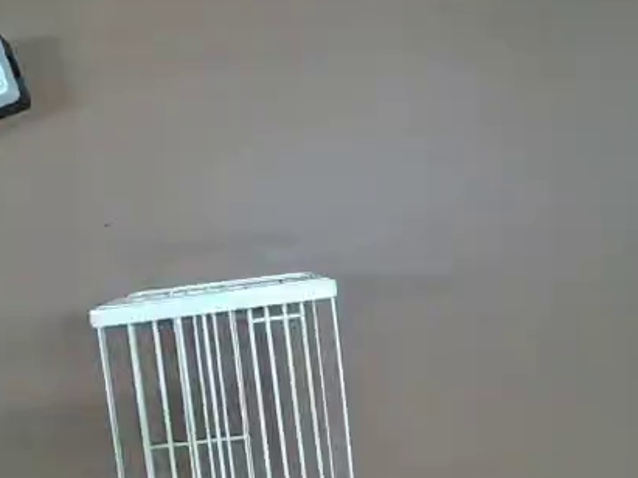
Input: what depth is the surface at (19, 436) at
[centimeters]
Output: about 56.2 cm
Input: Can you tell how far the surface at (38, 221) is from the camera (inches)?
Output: about 22.5 in
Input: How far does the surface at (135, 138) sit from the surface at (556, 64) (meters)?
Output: about 0.430 m
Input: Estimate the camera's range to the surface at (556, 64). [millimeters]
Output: about 648 mm
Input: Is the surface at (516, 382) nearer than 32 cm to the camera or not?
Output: nope
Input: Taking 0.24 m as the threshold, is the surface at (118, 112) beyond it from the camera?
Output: yep
